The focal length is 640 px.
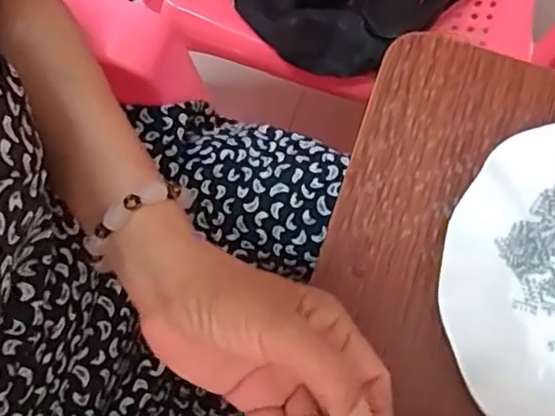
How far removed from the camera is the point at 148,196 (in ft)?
1.046

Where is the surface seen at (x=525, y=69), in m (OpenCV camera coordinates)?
(0.153, -0.085, 0.375)

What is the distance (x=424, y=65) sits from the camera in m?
0.385

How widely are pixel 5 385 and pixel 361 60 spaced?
0.403 m

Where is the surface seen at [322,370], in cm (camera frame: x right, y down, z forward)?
(2.0, 6.8, 28.0)

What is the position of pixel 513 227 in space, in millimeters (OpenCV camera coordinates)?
(131, 10, 348)

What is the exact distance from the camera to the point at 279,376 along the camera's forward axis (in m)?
0.332

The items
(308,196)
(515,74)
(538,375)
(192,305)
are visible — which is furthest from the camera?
(308,196)

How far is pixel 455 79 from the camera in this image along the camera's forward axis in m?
0.382

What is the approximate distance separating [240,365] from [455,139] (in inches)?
7.28

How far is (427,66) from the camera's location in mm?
384

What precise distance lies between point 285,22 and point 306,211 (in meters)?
0.226

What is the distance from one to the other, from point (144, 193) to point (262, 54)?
357mm

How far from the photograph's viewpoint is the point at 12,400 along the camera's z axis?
0.359 meters

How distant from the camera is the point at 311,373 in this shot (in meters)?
0.280

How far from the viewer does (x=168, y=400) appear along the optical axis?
523 mm

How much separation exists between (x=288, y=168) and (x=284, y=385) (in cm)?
18.2

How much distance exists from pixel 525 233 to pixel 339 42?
310mm

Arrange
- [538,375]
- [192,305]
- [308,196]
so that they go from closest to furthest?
[192,305]
[538,375]
[308,196]

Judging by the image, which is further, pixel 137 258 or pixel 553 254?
pixel 553 254

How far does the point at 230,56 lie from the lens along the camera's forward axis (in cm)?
65.8

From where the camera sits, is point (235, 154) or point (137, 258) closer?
point (137, 258)

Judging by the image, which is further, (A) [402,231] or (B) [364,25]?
(B) [364,25]
